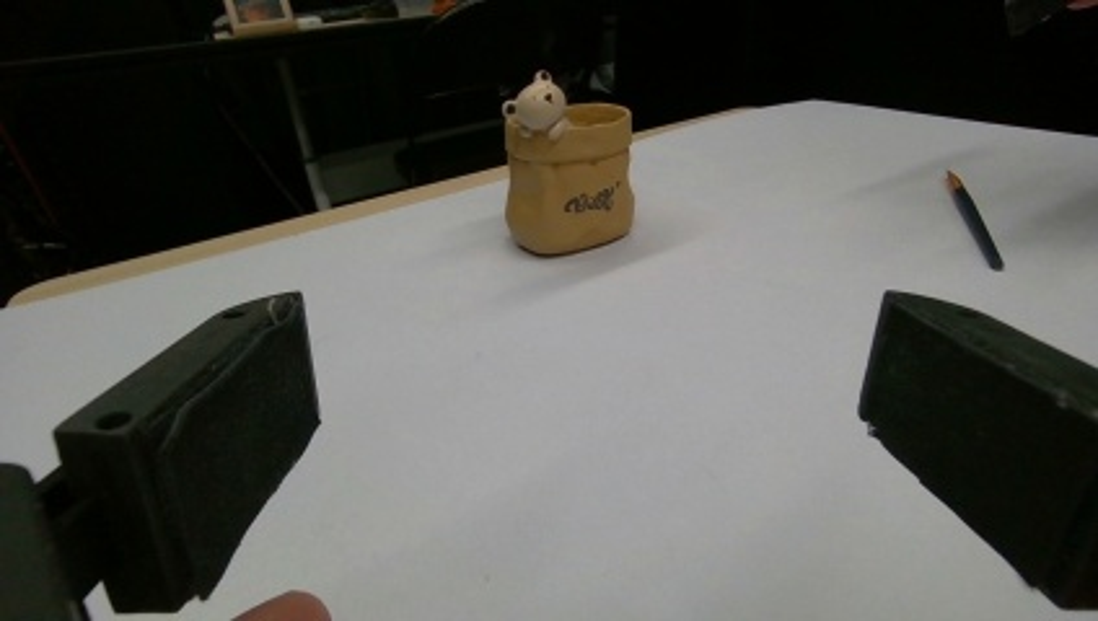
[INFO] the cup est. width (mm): 74
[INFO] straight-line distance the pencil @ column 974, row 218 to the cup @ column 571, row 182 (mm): 248
